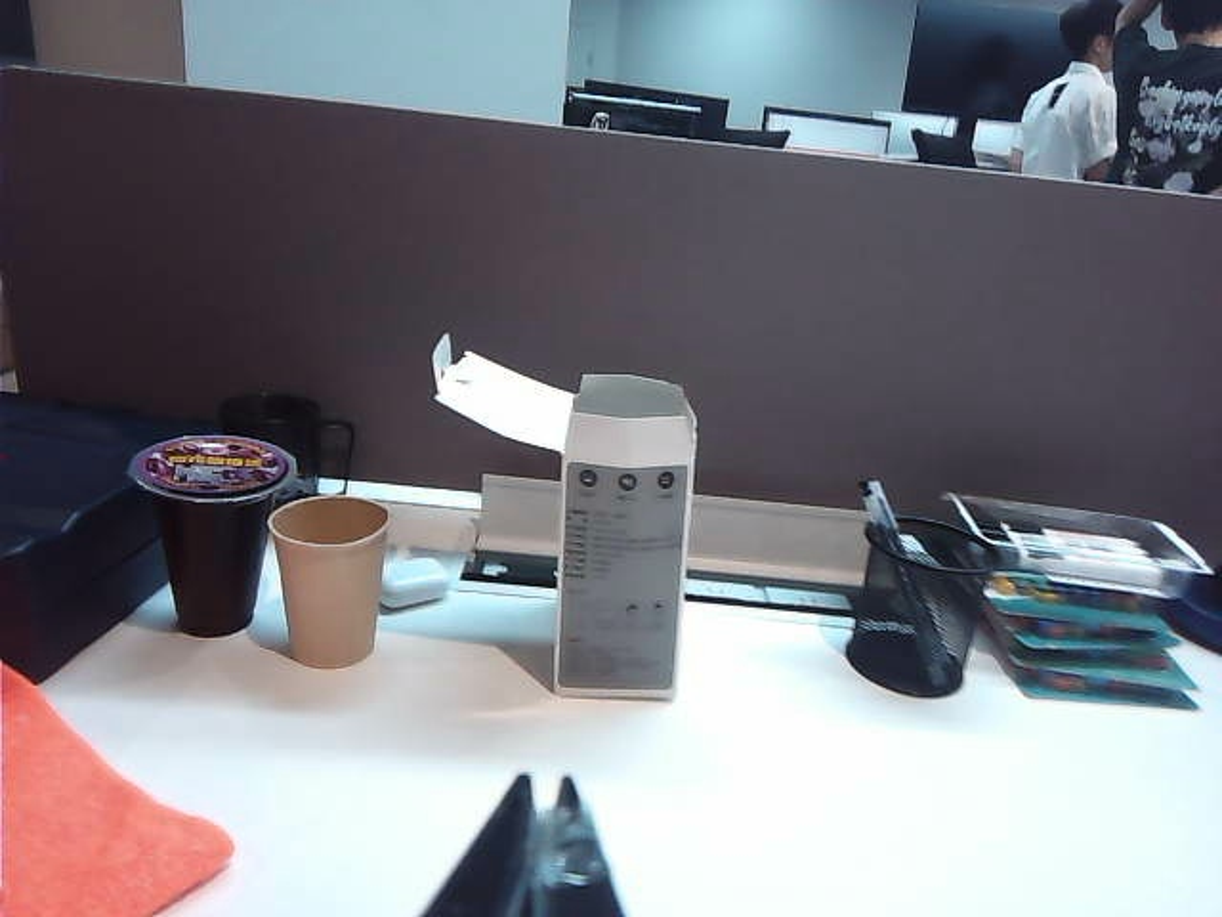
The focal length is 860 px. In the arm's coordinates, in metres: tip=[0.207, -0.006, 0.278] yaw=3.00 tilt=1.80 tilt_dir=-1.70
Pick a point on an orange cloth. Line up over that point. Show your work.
Orange cloth: pixel (77, 812)
Where the gripper would land: below the picture
Offset right in the picture ~ -0.240 m
Offset up in the picture ~ 0.270 m
Picture right, in the arm's axes = (cos(yaw), sin(yaw)) = (cos(3.00), sin(3.00)) = (-0.990, 0.141)
Picture up, in the arm's axes = (-sin(yaw), cos(yaw)) = (-0.141, -0.990)
Move = offset right * picture right + offset up * picture up = -0.240 * (-0.990, 0.141) + 0.270 * (-0.141, -0.990) = (0.200, -0.301) m
New position = tip + move = (0.207, -0.006) + (0.200, -0.301) = (0.407, -0.307) m
Distance to move = sqrt(0.200**2 + (-0.301)**2) = 0.361 m
Already lined up (within 0.02 m)? 0.361 >= 0.02, so no
